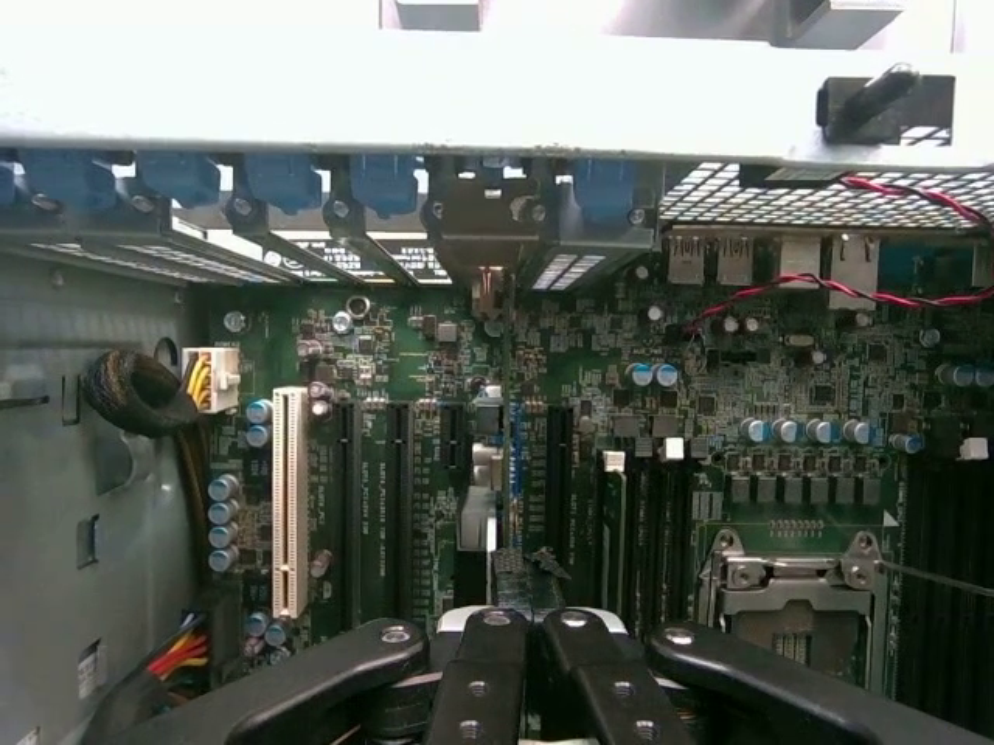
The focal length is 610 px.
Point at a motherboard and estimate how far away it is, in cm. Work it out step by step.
Location: (688, 461)
Endpoints: (213, 441), (907, 470)
Size in the image = sqrt((907 - 213)^2 + (470 - 441)^2) = 695 px
Actual size: about 27.3 cm
Depth = focal length * actual size / size in the image = 610 * 27.3 / 695 = 24.0 cm
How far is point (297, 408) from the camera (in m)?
0.224
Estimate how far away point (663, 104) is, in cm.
8.5
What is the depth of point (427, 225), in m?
0.125
